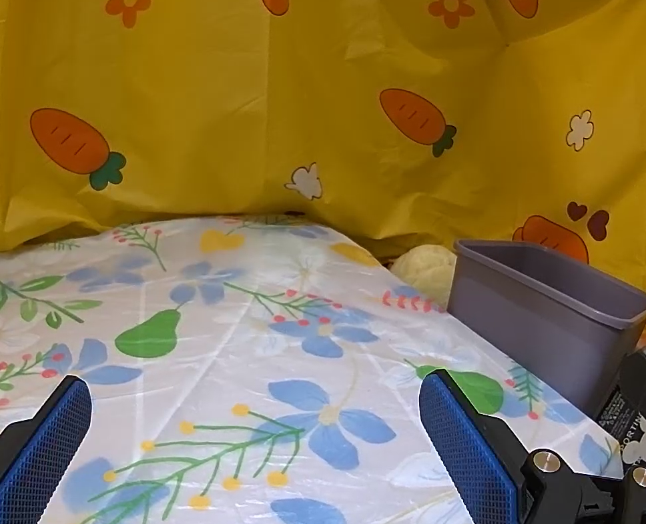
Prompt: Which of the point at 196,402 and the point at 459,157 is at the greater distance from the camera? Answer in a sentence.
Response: The point at 459,157 is the more distant one.

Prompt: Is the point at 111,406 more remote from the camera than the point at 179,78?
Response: no

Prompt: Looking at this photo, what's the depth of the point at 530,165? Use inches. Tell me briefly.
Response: 25.2 inches.

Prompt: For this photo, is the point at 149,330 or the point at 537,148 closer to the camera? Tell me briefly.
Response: the point at 149,330

